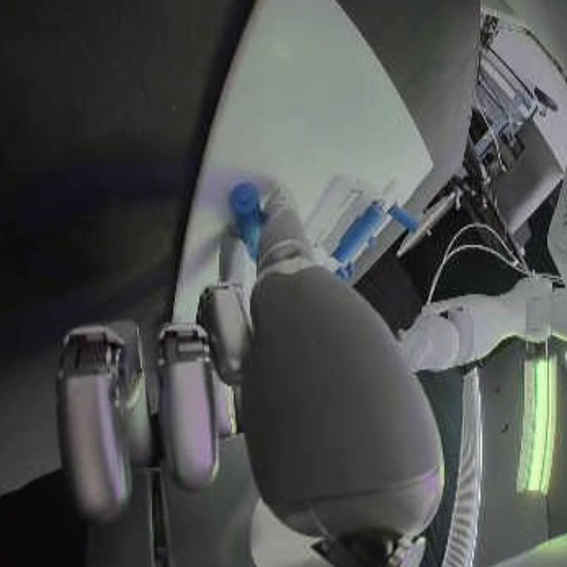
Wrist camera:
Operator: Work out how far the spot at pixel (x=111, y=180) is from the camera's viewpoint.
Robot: around 6.1 centimetres
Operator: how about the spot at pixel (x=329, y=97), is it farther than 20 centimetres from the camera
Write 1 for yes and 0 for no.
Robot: 0
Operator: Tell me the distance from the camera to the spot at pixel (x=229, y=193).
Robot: around 10.5 centimetres
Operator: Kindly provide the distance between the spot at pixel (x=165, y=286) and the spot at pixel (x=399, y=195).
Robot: around 32.4 centimetres
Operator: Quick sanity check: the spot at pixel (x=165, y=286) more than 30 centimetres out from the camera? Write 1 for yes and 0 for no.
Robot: 0
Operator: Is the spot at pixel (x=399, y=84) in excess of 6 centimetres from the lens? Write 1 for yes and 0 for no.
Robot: 1
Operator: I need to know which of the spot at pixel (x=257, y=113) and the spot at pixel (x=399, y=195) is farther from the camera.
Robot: the spot at pixel (x=399, y=195)
